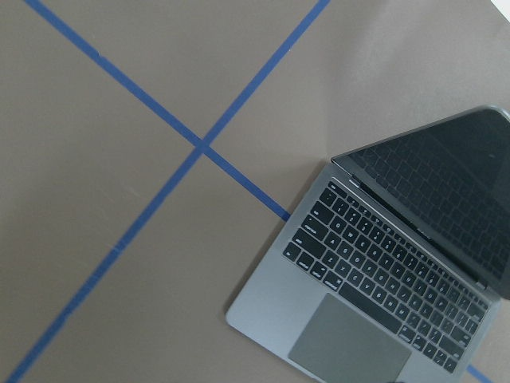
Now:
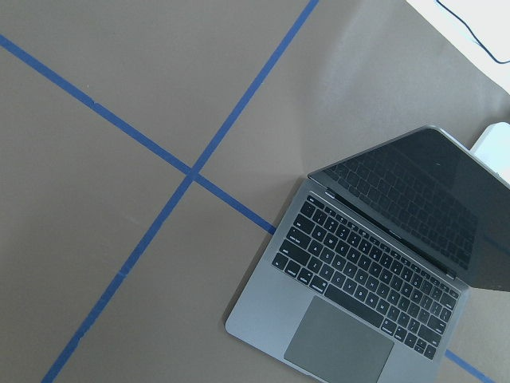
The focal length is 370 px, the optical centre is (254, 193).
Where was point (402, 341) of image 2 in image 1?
[421, 350]
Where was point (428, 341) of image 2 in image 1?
[449, 353]
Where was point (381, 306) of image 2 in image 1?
[400, 311]
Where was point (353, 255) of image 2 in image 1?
[374, 252]
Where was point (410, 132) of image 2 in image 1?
[463, 112]
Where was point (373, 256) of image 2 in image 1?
[396, 256]
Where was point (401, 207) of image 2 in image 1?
[436, 203]
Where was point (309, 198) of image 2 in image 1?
[330, 184]
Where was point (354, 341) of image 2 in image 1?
[366, 347]
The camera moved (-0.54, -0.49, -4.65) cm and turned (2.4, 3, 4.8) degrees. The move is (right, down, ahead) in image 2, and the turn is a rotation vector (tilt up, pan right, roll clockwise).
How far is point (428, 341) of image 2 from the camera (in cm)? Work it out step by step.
In image 1: (449, 353)
Lens distortion: small
Corrected for the turn = (449, 353) rotated by (-2.4, -3, -4.8) degrees = (441, 351)
Parallax in x = 441 - 428 = 13 px
Pixels from centre = 441 - 254 = 187 px
Depth = (focal length · move right - pixels from centre · move ahead) / parallax = (370 · (-0.54) - 187 · (-4.65)) / 13 = (-199.8 - (-869.55)) / 13 = 669.75 / 13 = 51.5 cm
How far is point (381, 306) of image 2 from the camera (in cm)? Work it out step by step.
In image 1: (400, 311)
Lens distortion: small
Corrected for the turn = (400, 311) rotated by (-2.4, -3, -4.8) degrees = (390, 314)
Parallax in x = 390 - 381 = 9 px, too small to triangulate
Depth ≈ 49.3 cm
